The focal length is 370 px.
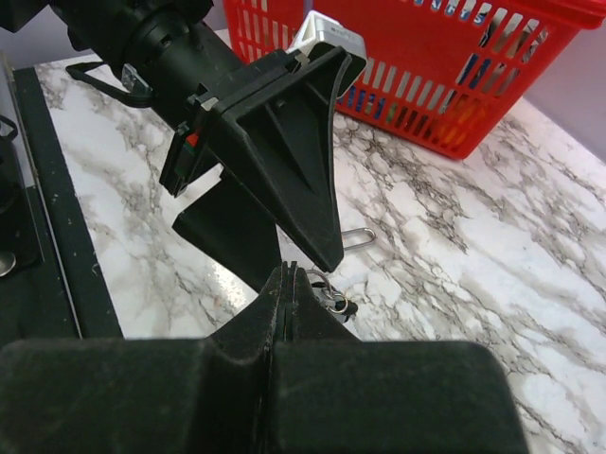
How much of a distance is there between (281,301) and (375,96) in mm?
454

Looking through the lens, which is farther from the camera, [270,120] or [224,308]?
[224,308]

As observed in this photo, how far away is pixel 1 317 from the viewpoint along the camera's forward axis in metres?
0.343

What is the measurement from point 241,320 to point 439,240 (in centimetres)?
40.1

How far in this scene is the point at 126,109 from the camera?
0.518 meters

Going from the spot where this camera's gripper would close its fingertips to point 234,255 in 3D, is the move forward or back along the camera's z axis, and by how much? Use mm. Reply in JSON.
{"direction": "forward", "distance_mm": 70}

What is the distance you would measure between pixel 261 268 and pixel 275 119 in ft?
0.310

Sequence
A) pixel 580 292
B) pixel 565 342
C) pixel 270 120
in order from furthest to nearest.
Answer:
1. pixel 580 292
2. pixel 565 342
3. pixel 270 120

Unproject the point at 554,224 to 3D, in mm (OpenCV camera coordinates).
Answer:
(331, -6, 490)

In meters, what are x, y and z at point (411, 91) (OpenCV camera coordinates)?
(0.135, -0.176, 0.472)

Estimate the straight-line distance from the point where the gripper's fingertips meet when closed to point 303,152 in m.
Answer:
0.065

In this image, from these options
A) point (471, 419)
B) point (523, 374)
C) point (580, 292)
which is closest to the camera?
point (471, 419)

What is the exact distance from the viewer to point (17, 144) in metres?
0.461

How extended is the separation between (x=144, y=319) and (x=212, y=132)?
0.269 m

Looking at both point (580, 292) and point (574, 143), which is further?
point (574, 143)

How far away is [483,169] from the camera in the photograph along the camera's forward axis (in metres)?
0.532

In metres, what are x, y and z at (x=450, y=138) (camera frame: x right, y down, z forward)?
(0.197, -0.123, 0.503)

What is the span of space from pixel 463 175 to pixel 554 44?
195 mm

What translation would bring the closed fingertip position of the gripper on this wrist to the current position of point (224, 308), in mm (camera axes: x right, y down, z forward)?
(-75, 61, 226)

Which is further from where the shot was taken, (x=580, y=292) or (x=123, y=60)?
(x=580, y=292)

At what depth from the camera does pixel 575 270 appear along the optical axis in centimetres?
45.2

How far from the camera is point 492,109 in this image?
0.439 m

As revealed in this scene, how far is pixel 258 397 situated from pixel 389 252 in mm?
397

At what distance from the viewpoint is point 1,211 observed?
1.284ft

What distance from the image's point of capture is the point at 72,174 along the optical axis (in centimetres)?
44.5

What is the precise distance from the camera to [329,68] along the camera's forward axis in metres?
0.198

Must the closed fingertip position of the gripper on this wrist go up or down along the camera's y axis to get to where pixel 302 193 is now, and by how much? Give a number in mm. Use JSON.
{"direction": "up", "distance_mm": 36}
